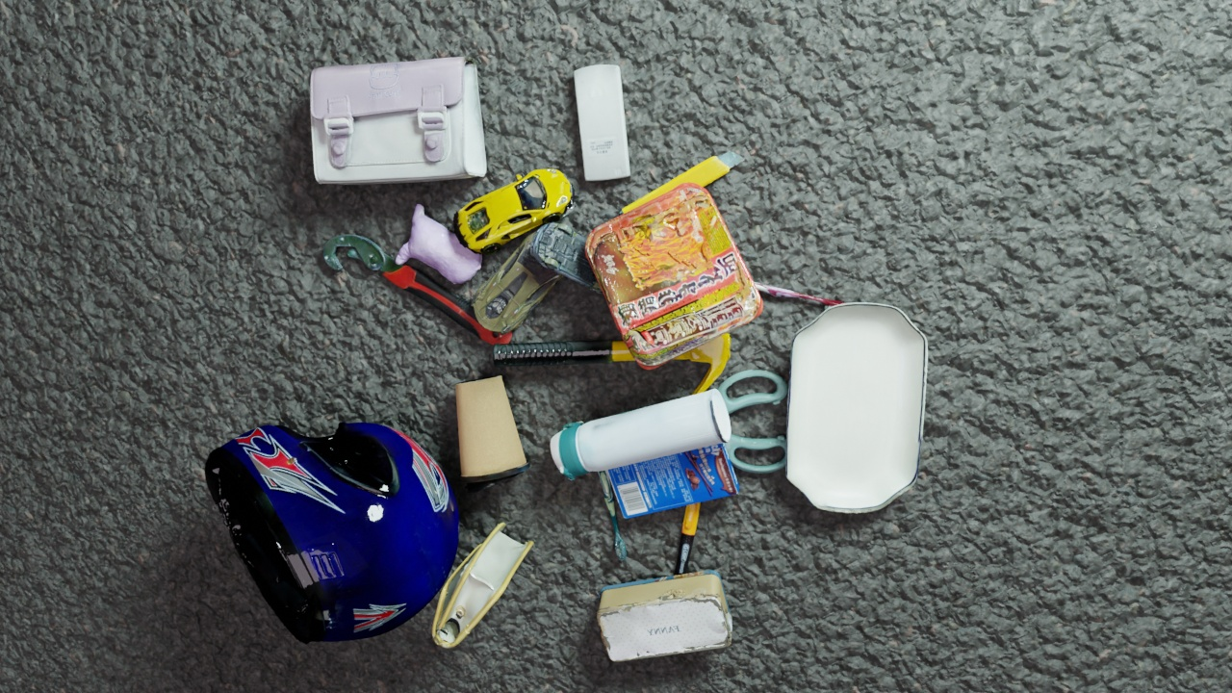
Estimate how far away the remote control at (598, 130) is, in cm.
106.6
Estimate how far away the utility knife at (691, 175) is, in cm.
107.1
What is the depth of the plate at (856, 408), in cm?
107.7
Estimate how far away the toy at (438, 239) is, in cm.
112.2
